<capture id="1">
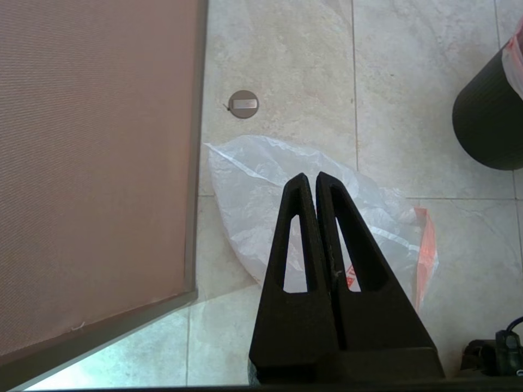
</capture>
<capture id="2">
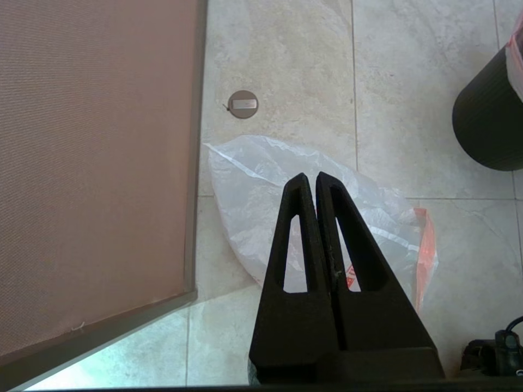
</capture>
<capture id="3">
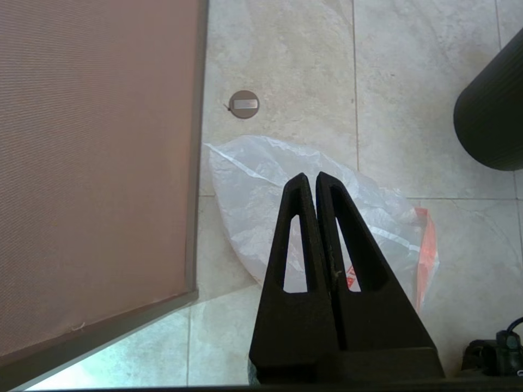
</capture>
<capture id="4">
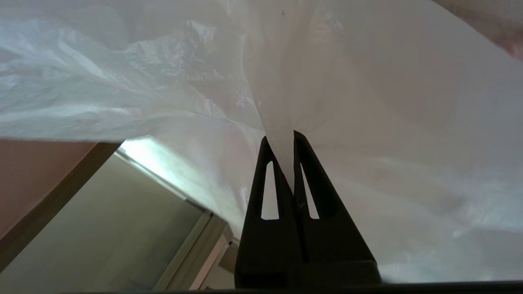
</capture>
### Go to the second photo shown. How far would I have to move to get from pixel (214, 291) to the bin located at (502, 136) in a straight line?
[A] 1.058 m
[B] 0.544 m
[B]

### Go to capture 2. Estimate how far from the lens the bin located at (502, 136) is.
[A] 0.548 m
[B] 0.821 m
[A]

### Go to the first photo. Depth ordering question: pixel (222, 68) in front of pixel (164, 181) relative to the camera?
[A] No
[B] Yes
[A]

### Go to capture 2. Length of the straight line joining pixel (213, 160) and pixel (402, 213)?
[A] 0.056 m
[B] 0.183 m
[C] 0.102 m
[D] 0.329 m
[D]

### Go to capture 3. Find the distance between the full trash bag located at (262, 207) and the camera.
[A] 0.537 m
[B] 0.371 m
[A]

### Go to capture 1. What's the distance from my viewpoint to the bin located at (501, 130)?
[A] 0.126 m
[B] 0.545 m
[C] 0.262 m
[B]

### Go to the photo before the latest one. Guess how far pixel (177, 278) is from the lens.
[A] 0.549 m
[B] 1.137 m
[A]

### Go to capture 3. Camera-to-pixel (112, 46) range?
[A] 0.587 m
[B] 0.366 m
[B]

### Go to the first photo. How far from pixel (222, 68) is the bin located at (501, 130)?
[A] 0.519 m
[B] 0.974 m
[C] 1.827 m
[A]

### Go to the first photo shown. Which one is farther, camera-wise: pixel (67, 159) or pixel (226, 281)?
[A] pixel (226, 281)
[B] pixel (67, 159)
[A]

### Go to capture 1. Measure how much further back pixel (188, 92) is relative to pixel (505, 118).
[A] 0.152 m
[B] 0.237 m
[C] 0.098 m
[C]

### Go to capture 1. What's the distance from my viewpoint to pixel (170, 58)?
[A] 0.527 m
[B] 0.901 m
[A]

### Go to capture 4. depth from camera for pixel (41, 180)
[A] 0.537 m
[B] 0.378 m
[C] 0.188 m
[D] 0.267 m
[D]

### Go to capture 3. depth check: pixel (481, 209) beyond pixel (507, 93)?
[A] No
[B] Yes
[B]

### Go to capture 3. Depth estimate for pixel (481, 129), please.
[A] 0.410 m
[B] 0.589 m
[B]

